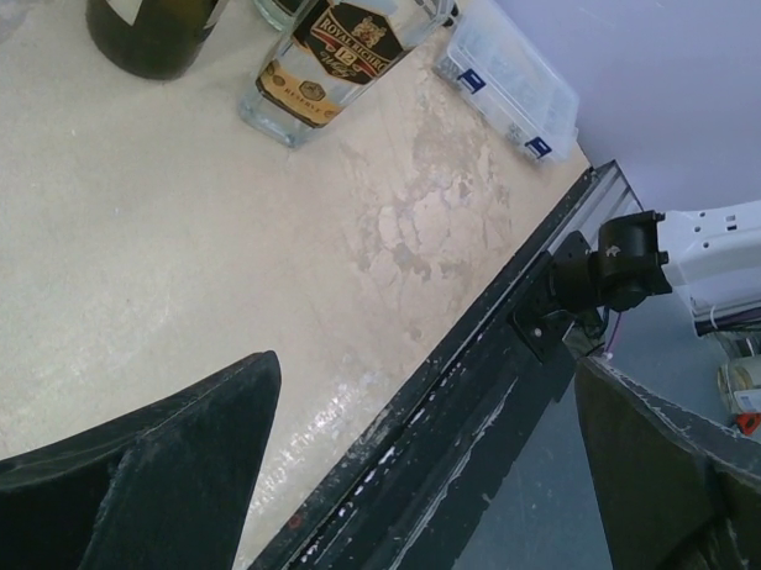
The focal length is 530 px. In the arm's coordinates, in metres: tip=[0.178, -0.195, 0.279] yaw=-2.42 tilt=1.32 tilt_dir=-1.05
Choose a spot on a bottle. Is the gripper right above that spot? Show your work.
Bottle: at (152, 15)
Going straight down, the gripper lands at: (173, 442)
Gap right in the image ≈ -0.082 m
Gap up in the image ≈ 0.247 m
Image right, in the arm's axes = (cos(yaw), sin(yaw)) = (cos(-2.42), sin(-2.42)) = (-0.751, -0.661)
Image up, in the arm's axes = (-sin(yaw), cos(yaw)) = (0.661, -0.751)
Move = gap right × image right + gap up × image up = -0.082 × (-0.751, -0.661) + 0.247 × (0.661, -0.751) = (0.225, -0.131) m
New position = tip + move = (0.178, -0.195) + (0.225, -0.131) = (0.403, -0.326) m
Distance to move = √(0.225² + (-0.131)²) = 0.260 m
Lined up (within 0.02 m)? 0.260 ≥ 0.02, so no
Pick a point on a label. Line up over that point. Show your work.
Label: at (298, 95)
Going straight down, the gripper lands at: (173, 442)
Gap right in the image ≈ 0.023 m
Gap up in the image ≈ 0.254 m
Image right, in the arm's axes = (cos(yaw), sin(yaw)) = (cos(-2.42), sin(-2.42)) = (-0.751, -0.661)
Image up, in the arm's axes = (-sin(yaw), cos(yaw)) = (0.661, -0.751)
Move = gap right × image right + gap up × image up = 0.023 × (-0.751, -0.661) + 0.254 × (0.661, -0.751) = (0.151, -0.206) m
New position = tip + move = (0.178, -0.195) + (0.151, -0.206) = (0.329, -0.401) m
Distance to move = √(0.151² + (-0.206)²) = 0.255 m
Lined up already (within 0.02 m)? 0.255 ≥ 0.02, so no
